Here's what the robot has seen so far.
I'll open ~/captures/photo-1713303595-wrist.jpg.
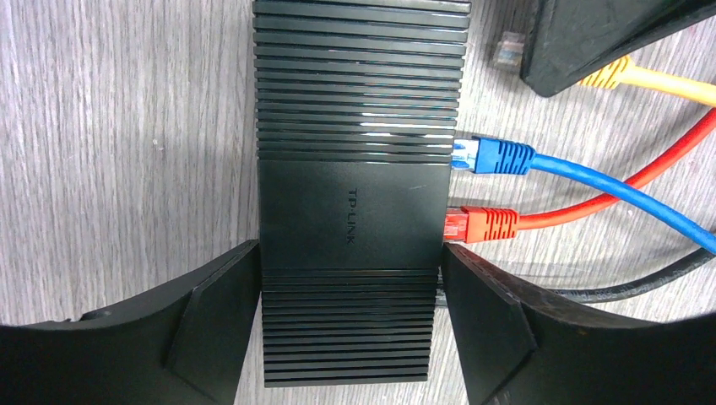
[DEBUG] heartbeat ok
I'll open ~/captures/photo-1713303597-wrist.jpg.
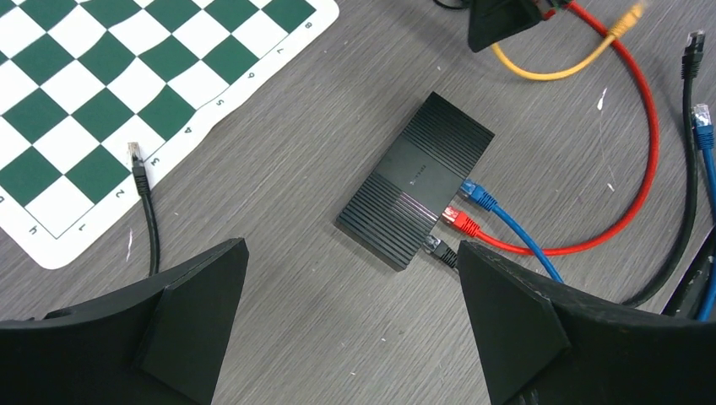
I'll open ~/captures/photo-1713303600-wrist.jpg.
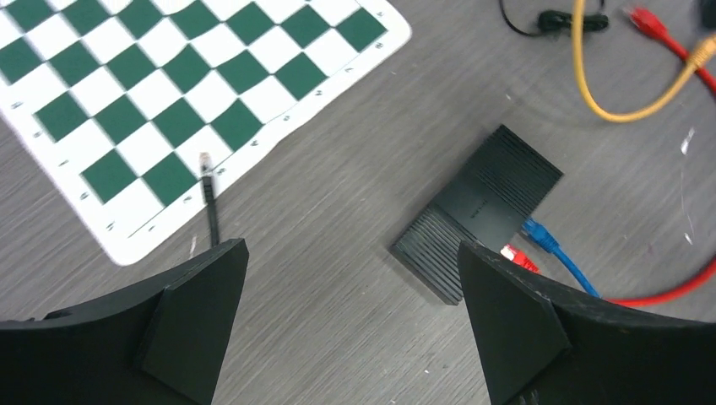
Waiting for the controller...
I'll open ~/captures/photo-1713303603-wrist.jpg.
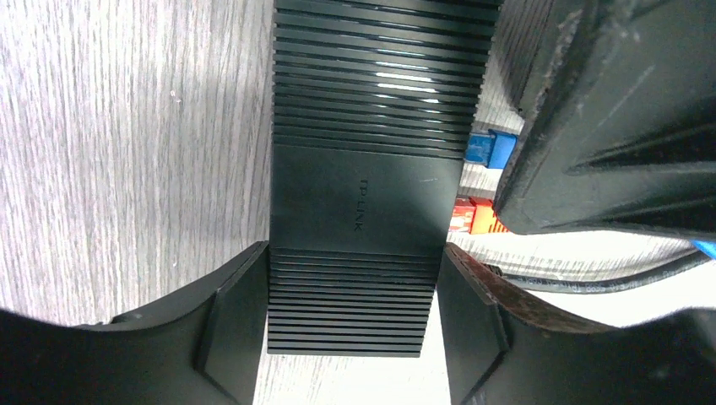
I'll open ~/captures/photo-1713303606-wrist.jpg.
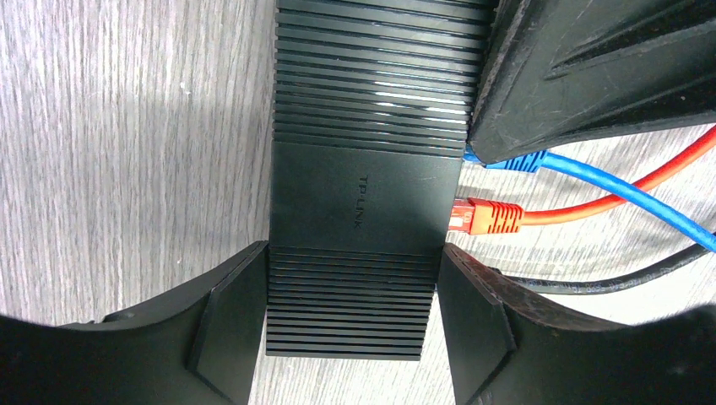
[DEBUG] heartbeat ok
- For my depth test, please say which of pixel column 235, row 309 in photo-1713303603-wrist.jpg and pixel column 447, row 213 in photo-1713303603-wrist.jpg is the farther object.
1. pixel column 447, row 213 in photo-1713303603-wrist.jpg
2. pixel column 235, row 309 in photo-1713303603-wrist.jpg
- 1
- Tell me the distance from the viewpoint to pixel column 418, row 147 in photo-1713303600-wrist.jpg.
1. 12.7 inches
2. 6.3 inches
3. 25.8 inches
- 1
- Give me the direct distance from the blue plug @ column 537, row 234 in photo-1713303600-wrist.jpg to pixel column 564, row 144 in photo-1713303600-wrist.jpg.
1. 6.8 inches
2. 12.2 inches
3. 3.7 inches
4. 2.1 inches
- 3
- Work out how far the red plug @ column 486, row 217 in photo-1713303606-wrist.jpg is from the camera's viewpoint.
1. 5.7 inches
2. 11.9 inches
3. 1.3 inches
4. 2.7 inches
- 1
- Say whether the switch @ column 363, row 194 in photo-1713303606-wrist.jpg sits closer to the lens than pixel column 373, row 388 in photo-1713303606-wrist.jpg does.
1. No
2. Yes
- 2
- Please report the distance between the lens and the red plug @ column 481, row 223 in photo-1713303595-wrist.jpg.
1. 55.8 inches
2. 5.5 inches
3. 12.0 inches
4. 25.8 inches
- 2
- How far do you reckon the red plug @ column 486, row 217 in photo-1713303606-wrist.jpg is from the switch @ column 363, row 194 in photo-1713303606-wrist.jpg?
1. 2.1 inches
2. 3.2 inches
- 1
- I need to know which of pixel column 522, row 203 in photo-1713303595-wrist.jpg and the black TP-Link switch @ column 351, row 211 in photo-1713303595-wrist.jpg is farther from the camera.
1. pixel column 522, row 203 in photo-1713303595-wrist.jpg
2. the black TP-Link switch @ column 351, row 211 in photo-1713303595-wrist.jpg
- 1
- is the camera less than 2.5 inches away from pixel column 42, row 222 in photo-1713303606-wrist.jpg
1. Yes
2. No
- 2
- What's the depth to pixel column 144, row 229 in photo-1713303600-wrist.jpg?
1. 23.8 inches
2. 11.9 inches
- 2
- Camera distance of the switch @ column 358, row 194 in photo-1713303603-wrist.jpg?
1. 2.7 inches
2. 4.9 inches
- 2
